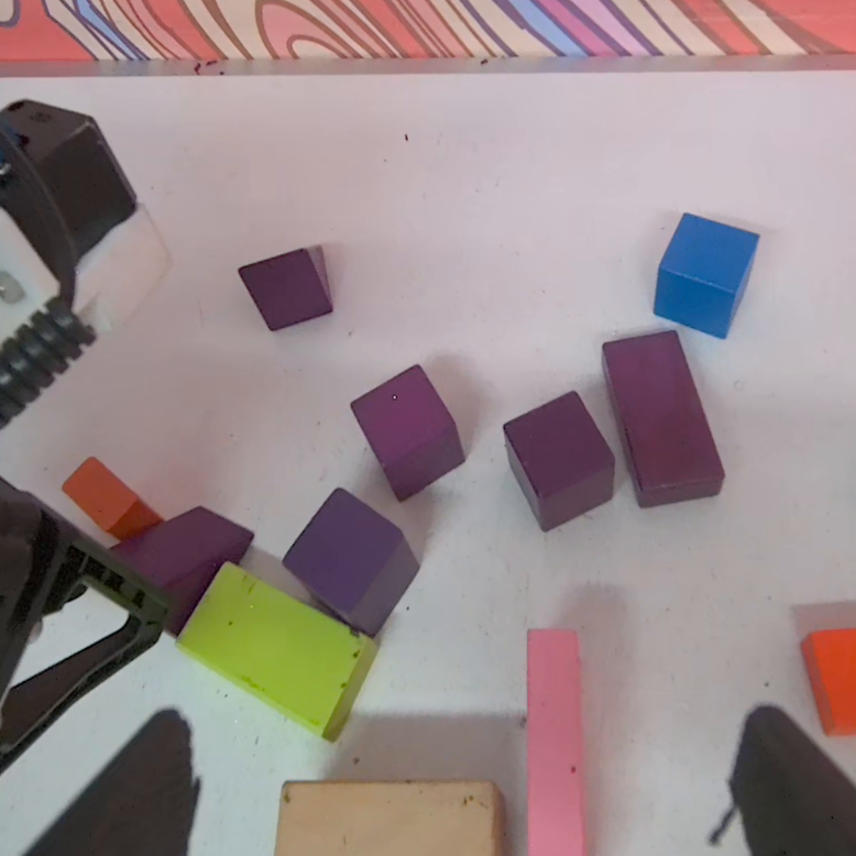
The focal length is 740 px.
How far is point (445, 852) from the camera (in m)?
0.19
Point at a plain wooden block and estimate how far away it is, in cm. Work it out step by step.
Position in the image: (391, 851)
Endpoints: (275, 852), (503, 852)
Size in pixels = 503 - 275 = 228 px
Physical size ≈ 6.2 cm
Depth = focal length × physical size / size in pixels = 740 × 6.2 / 228 = 20.1 cm
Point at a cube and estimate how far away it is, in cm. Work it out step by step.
Position in the image: (354, 562)
Endpoints: (305, 529), (402, 595)
Size in pixels = √((402 - 305)² + (595 - 529)²) = 117 px
Physical size ≈ 3.9 cm
Depth = focal length × physical size / size in pixels = 740 × 3.9 / 117 = 24.7 cm
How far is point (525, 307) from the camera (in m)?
0.33
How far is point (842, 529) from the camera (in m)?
0.25
